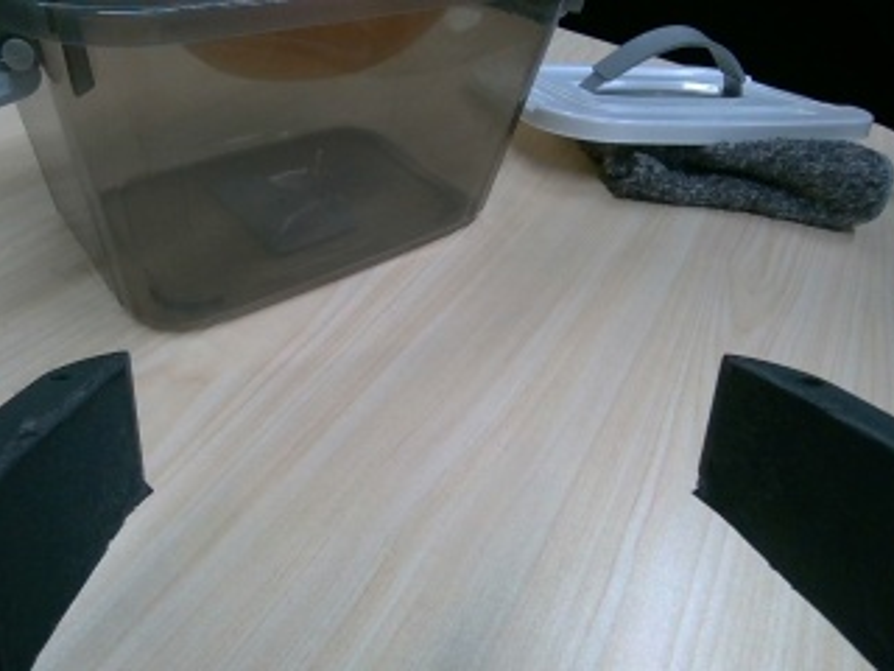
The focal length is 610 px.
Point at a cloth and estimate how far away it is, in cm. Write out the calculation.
Position in the image: (817, 183)
Edge pixels: (607, 184), (892, 184)
Apparent size = 892 − 607 = 285 px
Actual size ≈ 15.5 cm
Distance from the camera = focal length × actual size / apparent size = 610 × 15.5 / 285 = 33.2 cm
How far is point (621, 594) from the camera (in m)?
0.190
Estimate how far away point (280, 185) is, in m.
0.225
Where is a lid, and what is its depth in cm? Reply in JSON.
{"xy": [618, 104], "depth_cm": 36.5}
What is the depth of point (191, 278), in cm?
23.3
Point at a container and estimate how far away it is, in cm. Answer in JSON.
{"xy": [269, 135], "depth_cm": 20.6}
